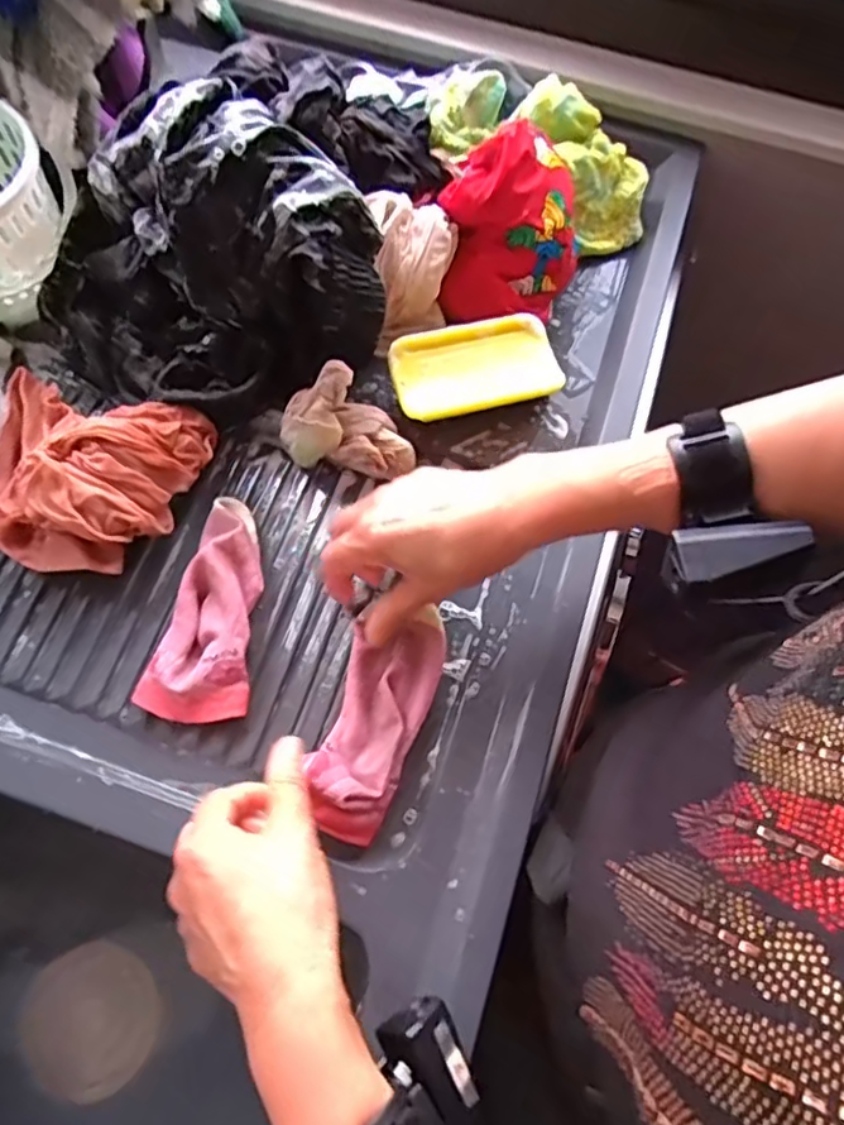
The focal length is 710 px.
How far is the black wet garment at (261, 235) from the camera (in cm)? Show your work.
Endpoints: (256, 43), (108, 406)
Physical size ≈ 27.3 cm
Size in pixels = √((256 − 108)² + (406 − 43)²) = 392 px
Distance = focal length × physical size ÷ size in pixels = 710 × 27.3 ÷ 392 = 49.4 cm
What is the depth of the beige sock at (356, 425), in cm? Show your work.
Endpoints: (324, 365), (410, 471)
Physical size ≈ 9.4 cm
Size in pixels = √((410 − 324)² + (471 − 365)²) = 136 px
Distance = focal length × physical size ÷ size in pixels = 710 × 9.4 ÷ 136 = 49.1 cm
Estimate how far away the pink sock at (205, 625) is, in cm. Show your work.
Endpoints: (248, 509), (160, 718)
Physical size ≈ 14.8 cm
Size in pixels = √((248 − 160)² + (718 − 509)²) = 227 px
Distance = focal length × physical size ÷ size in pixels = 710 × 14.8 ÷ 227 = 46.3 cm
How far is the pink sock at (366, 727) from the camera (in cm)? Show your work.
Endpoints: (433, 606), (342, 843)
Physical size ≈ 15.6 cm
Size in pixels = √((433 − 342)² + (843 − 606)²) = 254 px
Distance = focal length × physical size ÷ size in pixels = 710 × 15.6 ÷ 254 = 43.6 cm
